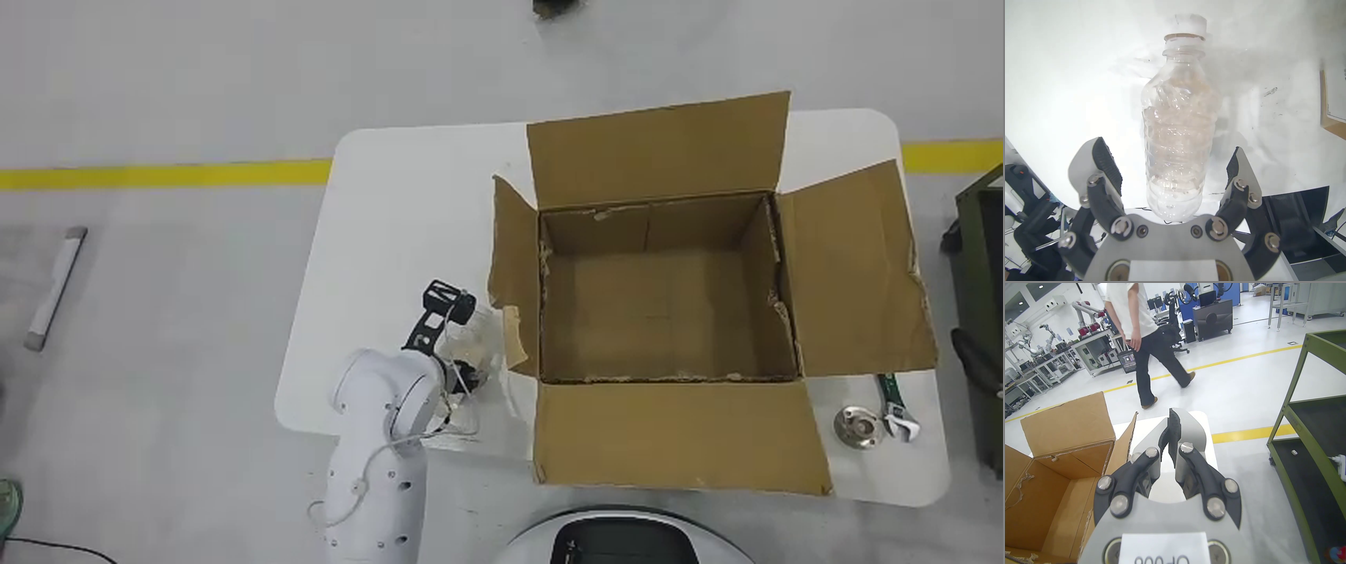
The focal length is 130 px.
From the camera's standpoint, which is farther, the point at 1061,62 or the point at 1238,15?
the point at 1061,62

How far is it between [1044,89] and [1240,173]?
9.81 inches

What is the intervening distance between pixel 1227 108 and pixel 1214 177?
3.77 inches

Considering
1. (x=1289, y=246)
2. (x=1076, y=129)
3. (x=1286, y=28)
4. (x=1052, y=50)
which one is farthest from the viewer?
(x=1289, y=246)

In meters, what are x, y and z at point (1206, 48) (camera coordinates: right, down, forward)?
(0.033, -0.085, 0.113)

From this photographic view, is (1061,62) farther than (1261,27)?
Yes

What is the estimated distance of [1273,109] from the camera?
12.7 centimetres

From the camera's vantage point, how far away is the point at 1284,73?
11.1 centimetres

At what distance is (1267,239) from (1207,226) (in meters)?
0.04

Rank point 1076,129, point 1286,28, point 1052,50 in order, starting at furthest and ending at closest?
1. point 1076,129
2. point 1052,50
3. point 1286,28

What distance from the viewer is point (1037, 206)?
118.4 cm

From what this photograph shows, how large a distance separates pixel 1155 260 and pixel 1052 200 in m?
1.92

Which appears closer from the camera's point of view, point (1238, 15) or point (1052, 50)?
point (1238, 15)

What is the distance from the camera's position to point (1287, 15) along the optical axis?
0.09 meters

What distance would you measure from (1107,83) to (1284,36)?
0.18 metres

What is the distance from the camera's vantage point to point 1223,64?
0.382 feet

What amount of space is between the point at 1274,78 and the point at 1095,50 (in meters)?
0.18

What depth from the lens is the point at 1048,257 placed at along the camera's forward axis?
89.9cm

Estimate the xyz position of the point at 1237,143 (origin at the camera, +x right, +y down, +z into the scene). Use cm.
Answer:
(7.9, 0.2, 15.0)

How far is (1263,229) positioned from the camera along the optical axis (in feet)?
0.23

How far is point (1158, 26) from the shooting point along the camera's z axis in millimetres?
111

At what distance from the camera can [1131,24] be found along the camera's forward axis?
0.372ft

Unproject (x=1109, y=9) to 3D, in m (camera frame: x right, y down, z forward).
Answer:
(-0.057, -0.125, 0.110)
